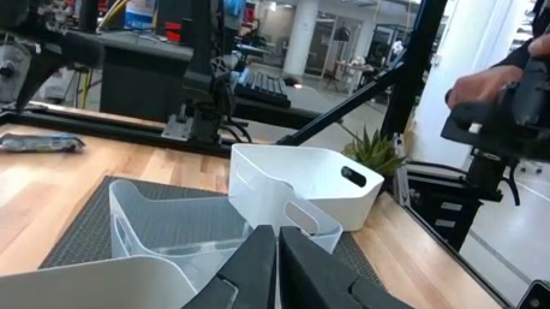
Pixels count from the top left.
By my estimate, pixel (416, 307) is 41.9 centimeters from the camera.
By my estimate, pixel (305, 41) is 412.9 centimeters from the camera.
Out of pixel (119, 83) and pixel (494, 10), closest to the camera is pixel (119, 83).
The depth of pixel (489, 304) is 46.7 centimeters.
Pixel (479, 41) is at a depth of 319.9 centimeters.
The depth of pixel (177, 226) is 44.5 centimeters.
The vector from pixel (119, 83) to pixel (305, 41) has a length of 333.8 centimeters.
